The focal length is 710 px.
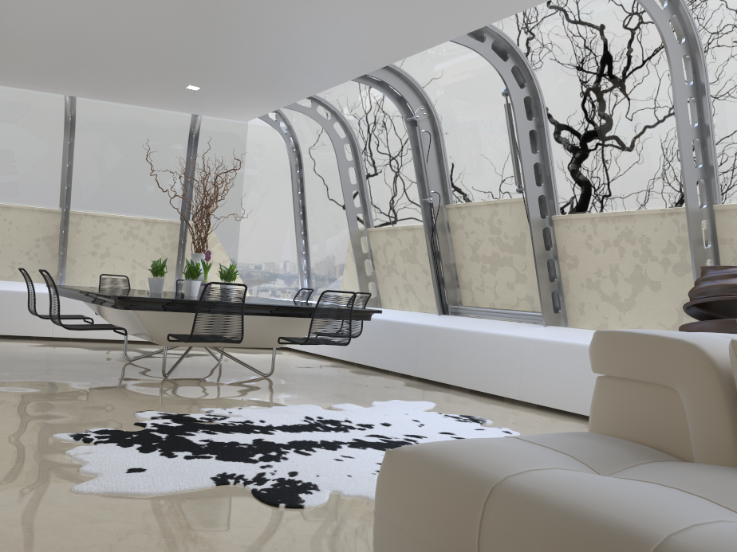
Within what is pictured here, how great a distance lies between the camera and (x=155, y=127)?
31.0 ft

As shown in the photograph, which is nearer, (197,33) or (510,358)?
(197,33)

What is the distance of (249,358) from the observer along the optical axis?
8725 mm

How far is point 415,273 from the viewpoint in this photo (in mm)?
8357

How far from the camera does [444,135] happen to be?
24.6 feet

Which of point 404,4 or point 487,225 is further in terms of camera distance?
point 487,225

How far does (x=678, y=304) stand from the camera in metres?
5.54

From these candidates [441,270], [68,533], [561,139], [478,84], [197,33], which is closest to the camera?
[68,533]

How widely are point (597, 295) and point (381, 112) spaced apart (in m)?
3.39

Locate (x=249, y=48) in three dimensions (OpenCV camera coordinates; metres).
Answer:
(-1.00, -1.92, 5.95)

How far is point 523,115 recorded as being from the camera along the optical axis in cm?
625

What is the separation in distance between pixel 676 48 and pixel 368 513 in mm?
3905

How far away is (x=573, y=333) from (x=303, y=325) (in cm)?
245

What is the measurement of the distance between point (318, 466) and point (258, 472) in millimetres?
342

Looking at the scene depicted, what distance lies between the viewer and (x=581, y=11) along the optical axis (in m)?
5.39

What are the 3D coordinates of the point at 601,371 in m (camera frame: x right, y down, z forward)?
(0.85, 0.35, 2.58)

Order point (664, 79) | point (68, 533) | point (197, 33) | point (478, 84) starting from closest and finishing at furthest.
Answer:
1. point (68, 533)
2. point (664, 79)
3. point (197, 33)
4. point (478, 84)

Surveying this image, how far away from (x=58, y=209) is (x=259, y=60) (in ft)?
14.9

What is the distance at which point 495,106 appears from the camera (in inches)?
266

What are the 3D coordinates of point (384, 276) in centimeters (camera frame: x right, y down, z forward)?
(21, 0, 890)

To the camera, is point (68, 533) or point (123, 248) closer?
point (68, 533)

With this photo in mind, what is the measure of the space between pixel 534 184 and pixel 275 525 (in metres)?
4.43

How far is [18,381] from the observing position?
226 inches
